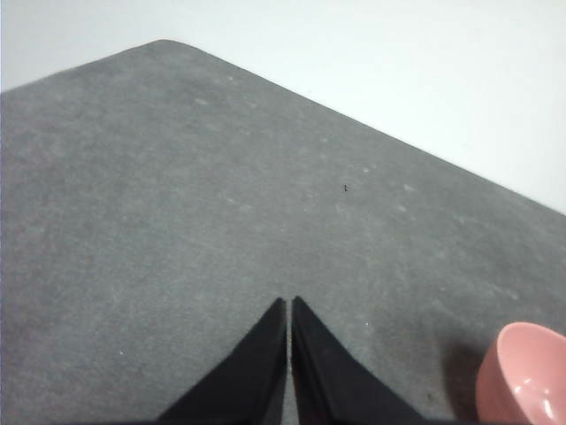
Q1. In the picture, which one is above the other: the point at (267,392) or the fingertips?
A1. The fingertips.

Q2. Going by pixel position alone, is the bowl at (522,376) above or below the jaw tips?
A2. Below.

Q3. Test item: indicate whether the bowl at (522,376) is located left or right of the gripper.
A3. Right.

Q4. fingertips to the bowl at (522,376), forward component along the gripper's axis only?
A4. 127 mm.

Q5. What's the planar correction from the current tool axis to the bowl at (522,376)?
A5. Right: 167 mm, down: 142 mm.

